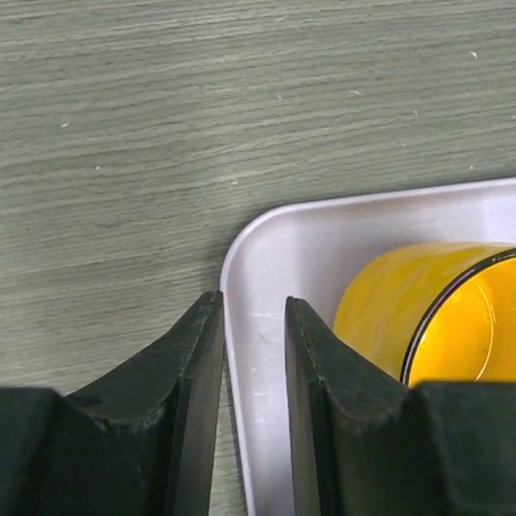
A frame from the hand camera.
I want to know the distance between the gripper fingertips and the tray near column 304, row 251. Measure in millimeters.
84

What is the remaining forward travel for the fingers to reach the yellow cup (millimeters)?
44

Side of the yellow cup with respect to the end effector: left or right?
right

